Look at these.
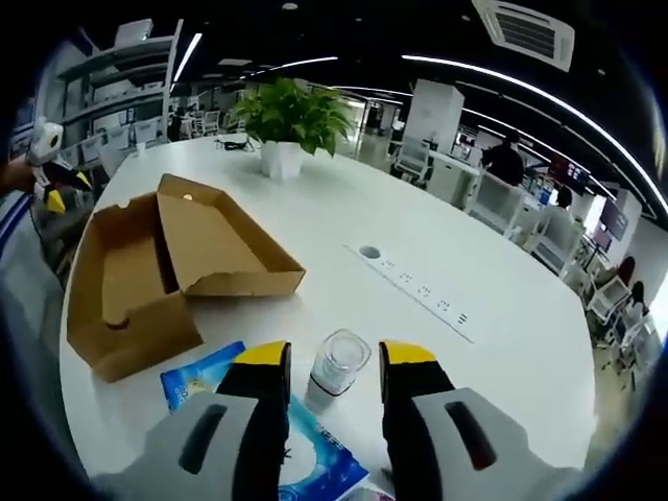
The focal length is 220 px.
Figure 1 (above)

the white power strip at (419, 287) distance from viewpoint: 0.36 meters
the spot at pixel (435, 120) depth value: 4.18 meters
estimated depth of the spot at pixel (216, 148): 1.00 meters
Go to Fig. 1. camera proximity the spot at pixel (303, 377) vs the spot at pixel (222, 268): The spot at pixel (303, 377)
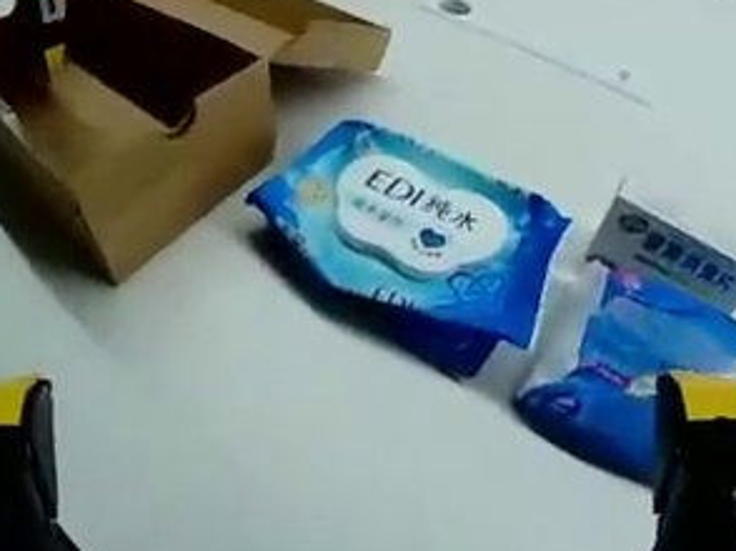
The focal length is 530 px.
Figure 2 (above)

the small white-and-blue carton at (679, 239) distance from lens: 0.29 meters
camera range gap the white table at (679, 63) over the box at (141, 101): 0.11 meters
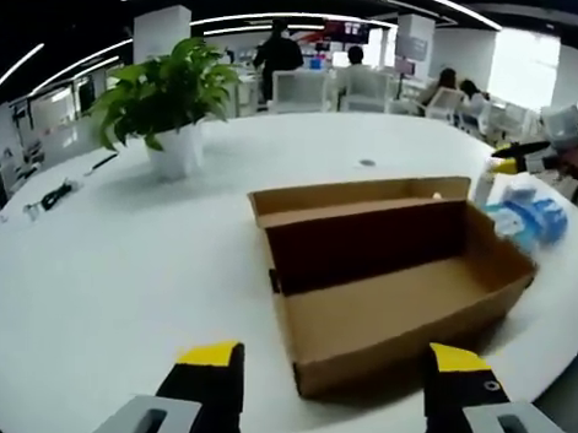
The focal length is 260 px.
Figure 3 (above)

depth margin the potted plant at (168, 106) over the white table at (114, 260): 0.11 meters
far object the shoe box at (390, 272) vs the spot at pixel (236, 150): The spot at pixel (236, 150)
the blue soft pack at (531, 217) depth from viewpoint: 0.35 meters
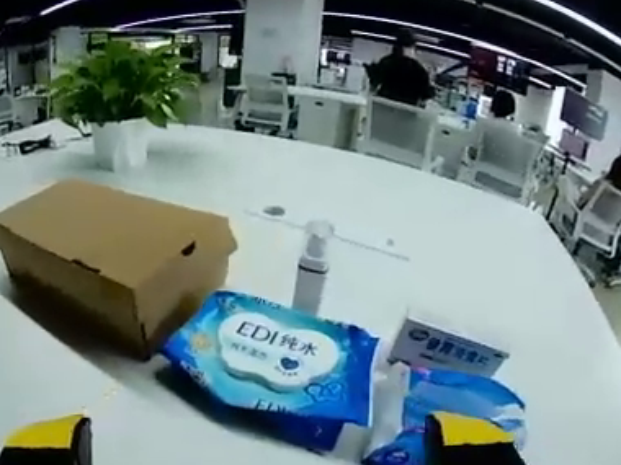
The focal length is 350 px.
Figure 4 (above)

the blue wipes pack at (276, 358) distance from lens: 0.28 meters
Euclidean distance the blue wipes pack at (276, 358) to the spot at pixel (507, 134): 2.51 meters
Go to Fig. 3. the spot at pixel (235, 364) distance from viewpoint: 0.09 meters
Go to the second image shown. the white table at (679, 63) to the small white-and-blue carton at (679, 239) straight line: 0.38 meters
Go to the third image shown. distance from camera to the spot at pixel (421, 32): 4.11 meters
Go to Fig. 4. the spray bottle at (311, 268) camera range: 0.32 meters
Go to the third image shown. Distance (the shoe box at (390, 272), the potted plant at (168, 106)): 0.52 meters
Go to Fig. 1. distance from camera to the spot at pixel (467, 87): 3.33 meters
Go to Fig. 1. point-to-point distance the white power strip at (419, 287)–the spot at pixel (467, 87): 5.58 meters
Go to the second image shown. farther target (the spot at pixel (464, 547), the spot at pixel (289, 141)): The spot at pixel (289, 141)
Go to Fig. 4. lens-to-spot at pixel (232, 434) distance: 0.24 meters
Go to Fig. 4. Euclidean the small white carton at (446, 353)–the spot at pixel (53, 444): 0.33 meters
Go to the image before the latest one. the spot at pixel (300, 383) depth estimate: 0.18 meters
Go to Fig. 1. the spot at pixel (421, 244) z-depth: 0.49 meters
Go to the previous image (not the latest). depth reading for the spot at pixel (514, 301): 0.22 meters
